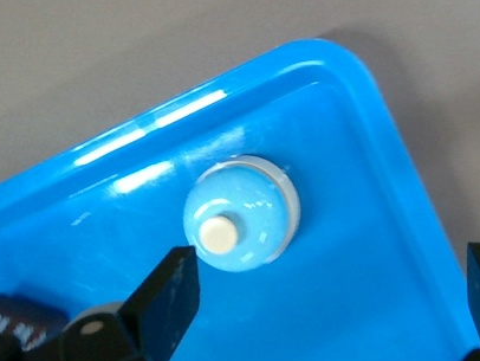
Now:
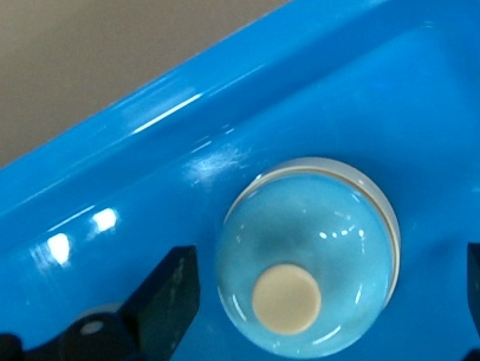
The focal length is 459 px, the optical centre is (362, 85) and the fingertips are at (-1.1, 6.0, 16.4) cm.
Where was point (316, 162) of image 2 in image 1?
[251, 160]
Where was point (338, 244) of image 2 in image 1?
[254, 208]
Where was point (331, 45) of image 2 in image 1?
[258, 93]
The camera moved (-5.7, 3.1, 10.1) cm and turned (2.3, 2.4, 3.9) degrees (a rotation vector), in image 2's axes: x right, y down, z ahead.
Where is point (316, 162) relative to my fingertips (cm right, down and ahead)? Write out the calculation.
Same point in image 1: (251, 160)
Lens distortion: small
Corrected for the turn = (251, 160) rotated by (-2.3, -2.4, -3.9) degrees = (236, 188)
Disparity in x = 236 − 316 = -80 px
Pixels from centre = 236 − 362 = -126 px
Depth = (focal length × move right − pixels from centre × move ahead) ÷ disparity = (459 × (-5.7) − (-126) × 10.1) ÷ (-80) = (-2616.3 − (-1272.6)) ÷ (-80) = -1343.7 ÷ (-80) = 16.8 cm
Right of the camera = (x − centre x) × depth ÷ focal length = (316 − 362) × 16.8 ÷ 459 = -1.7 cm
Down from the camera = (y − centre y) × depth ÷ focal length = (162 − 85) × 16.8 ÷ 459 = 2.8 cm
From the fingertips = (right, down, depth) − fingertips = (-1.7, 2.8, 16.8) − (-1.1, 6.0, 16.4) = (-0.6, -3.2, 0.4) cm
Between the fingers? no
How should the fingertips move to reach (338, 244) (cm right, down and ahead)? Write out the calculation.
Same point in image 1: (254, 208)
Lens distortion: small
Corrected for the turn = (254, 208) rotated by (-2.3, -2.4, -3.9) degrees = (242, 237)
Disparity in x = 242 − 338 = -96 px
Pixels from centre = 242 − 362 = -120 px
Depth = (focal length × move right − pixels from centre × move ahead) ÷ disparity = (459 × (-5.7) − (-120) × 10.1) ÷ (-96) = (-2616.3 − (-1212)) ÷ (-96) = -1404.3 ÷ (-96) = 14.6 cm
Right of the camera = (x − centre x) × depth ÷ focal length = (338 − 362) × 14.6 ÷ 459 = -0.8 cm
Down from the camera = (y − centre y) × depth ÷ focal length = (244 − 85) × 14.6 ÷ 459 = 5.1 cm
From the fingertips = (right, down, depth) − fingertips = (-0.8, 5.1, 14.6) − (-1.1, 6.0, 16.4) = (0.3, -0.9, -1.8) cm
Between the fingers? maybe
